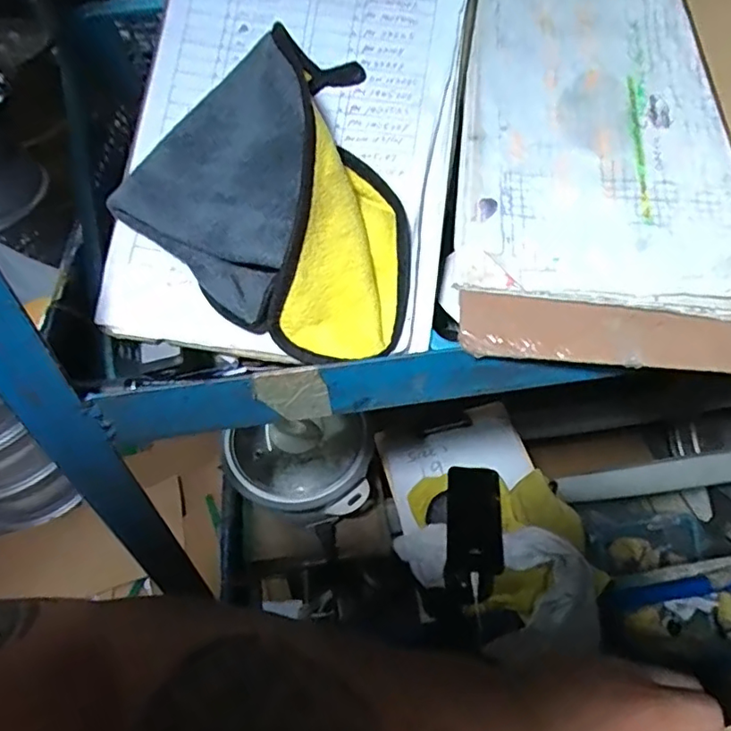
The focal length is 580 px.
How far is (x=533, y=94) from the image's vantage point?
1.378 feet

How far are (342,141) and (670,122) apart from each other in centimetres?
23.8

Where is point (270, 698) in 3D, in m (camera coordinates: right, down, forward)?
(-0.052, 0.183, 0.320)

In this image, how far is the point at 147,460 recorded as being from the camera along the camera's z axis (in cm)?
169.3

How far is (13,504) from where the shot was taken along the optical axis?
172.9cm

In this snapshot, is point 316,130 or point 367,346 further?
point 367,346

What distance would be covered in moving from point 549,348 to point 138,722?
0.318 metres

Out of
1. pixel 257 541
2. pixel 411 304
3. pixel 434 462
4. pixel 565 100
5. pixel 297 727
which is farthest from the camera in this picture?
pixel 434 462

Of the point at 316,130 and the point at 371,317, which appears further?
the point at 371,317

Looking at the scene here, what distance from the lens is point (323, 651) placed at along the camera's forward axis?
33.5 centimetres

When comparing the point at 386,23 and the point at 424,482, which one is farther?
the point at 424,482

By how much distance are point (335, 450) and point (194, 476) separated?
97.0cm

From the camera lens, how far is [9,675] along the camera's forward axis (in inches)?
10.31

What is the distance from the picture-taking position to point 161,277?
38.9 centimetres

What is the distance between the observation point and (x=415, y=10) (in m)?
0.424

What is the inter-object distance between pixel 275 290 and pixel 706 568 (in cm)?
83.6

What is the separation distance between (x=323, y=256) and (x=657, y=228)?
0.744ft

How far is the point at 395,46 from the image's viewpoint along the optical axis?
41.9 centimetres

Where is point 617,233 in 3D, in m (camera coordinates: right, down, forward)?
(0.169, -0.088, 0.390)

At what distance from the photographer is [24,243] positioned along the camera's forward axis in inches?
60.99

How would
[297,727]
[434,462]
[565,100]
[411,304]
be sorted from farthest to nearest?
[434,462]
[565,100]
[411,304]
[297,727]

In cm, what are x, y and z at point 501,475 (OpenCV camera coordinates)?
(22.3, 18.1, 95.1)

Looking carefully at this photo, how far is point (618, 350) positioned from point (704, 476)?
760 mm
